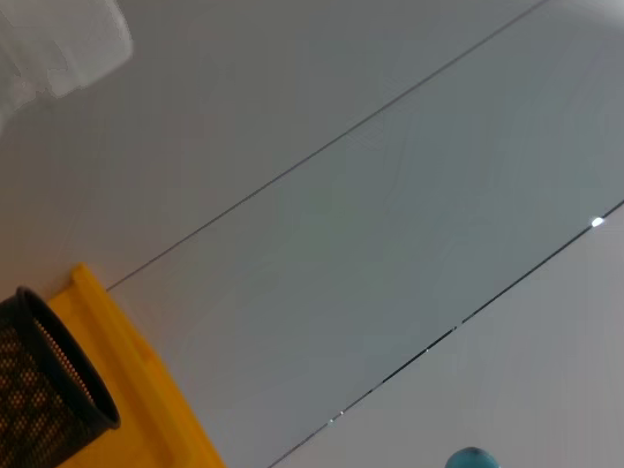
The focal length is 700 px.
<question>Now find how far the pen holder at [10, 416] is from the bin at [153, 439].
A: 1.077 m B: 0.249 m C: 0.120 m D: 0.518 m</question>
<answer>C</answer>
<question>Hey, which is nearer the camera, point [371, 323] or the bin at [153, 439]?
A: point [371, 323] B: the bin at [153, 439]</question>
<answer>B</answer>
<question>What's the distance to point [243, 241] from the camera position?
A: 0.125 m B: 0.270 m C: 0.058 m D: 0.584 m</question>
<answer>D</answer>
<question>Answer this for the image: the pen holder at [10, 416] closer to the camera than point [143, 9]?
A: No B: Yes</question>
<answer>B</answer>
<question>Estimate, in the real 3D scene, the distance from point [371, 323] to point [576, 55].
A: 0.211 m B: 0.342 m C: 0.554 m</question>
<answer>B</answer>
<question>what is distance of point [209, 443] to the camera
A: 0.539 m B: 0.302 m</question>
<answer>A</answer>
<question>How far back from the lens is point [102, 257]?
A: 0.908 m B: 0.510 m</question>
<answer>B</answer>
